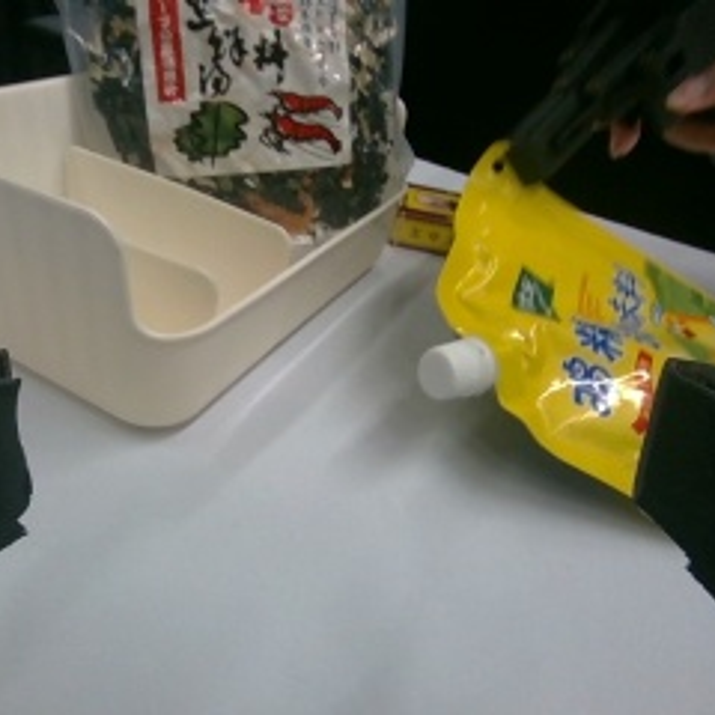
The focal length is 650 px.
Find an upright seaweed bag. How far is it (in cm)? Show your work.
Position in the image: (233, 90)
Edge pixels: (81, 123), (400, 123)
Size in the image = 400 − 81 = 319 px
True size ≈ 16.0 cm
Depth = focal length × true size ÷ size in the image = 650 × 16.0 ÷ 319 = 32.6 cm
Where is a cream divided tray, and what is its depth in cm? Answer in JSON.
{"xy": [70, 254], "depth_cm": 20.5}
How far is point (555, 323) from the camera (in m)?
0.259
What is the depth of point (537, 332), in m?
0.252
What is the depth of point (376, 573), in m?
0.210
